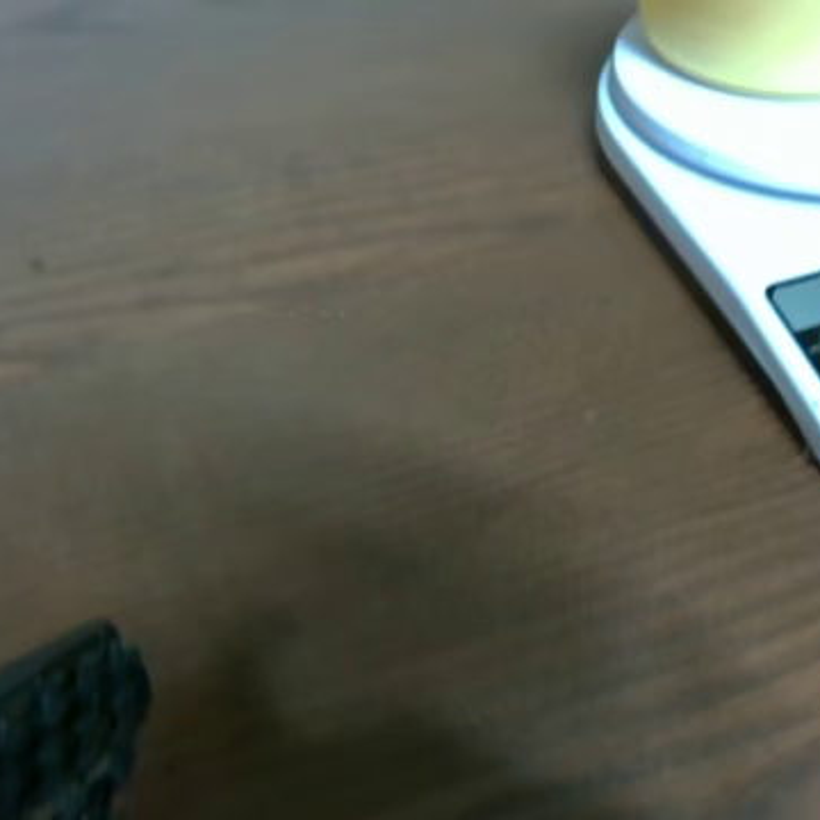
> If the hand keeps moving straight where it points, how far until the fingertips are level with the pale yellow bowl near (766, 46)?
18.3 centimetres
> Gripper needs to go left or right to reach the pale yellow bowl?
right
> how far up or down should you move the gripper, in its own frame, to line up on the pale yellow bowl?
7.4 centimetres up
